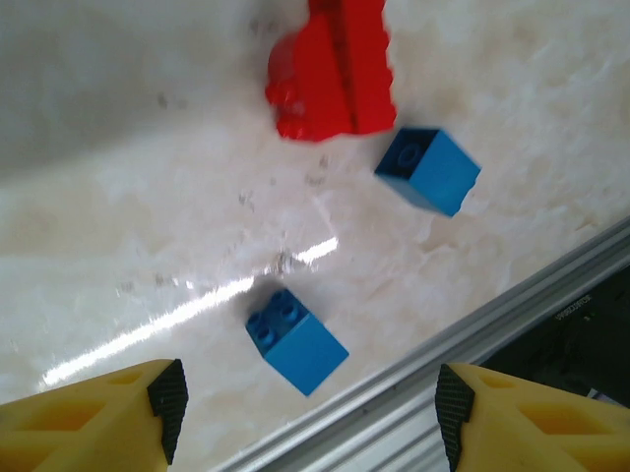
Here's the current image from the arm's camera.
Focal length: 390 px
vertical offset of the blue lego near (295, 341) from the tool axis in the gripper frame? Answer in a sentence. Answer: For the arm to point straight at the blue lego near (295, 341), its up/down shift in gripper coordinates is 5 centimeters down.
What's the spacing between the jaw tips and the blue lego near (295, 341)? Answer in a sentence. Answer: Measured at the fingertips, my distance to the blue lego near (295, 341) is 10 centimeters.
